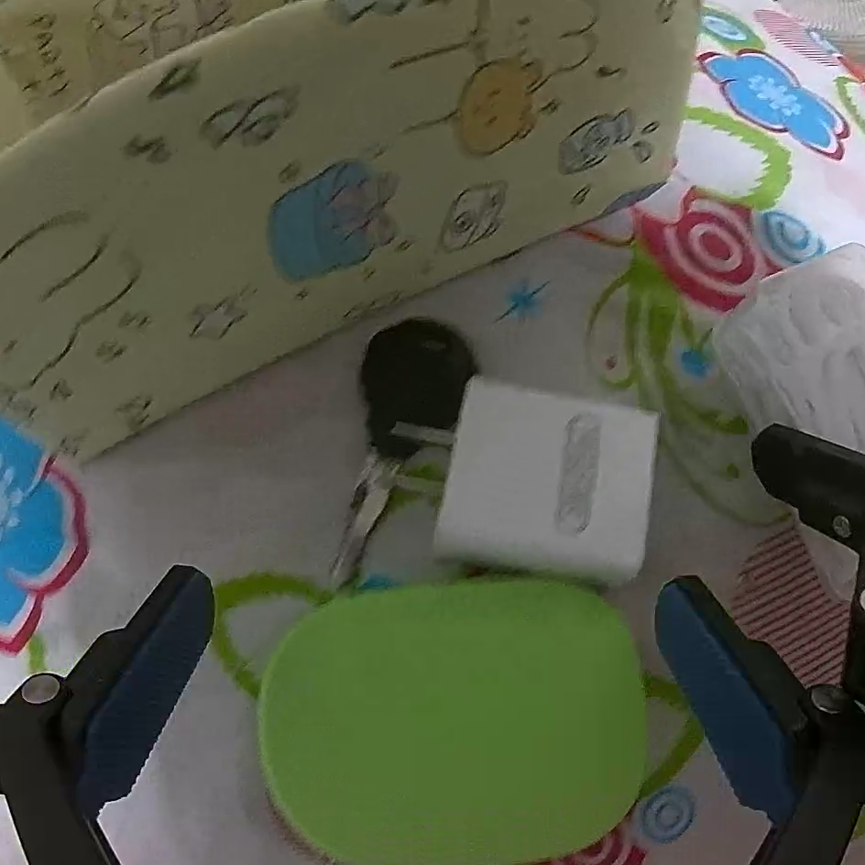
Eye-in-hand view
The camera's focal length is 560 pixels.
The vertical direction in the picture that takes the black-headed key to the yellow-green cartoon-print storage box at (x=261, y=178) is up.
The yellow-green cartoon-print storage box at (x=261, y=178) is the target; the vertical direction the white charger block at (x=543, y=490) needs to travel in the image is up.
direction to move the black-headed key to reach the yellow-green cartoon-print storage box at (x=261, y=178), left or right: left
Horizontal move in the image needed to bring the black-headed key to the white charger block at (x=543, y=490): right.
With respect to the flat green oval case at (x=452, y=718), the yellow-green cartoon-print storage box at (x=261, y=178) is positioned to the left in the frame.
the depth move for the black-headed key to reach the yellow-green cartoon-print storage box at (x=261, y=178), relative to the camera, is closer
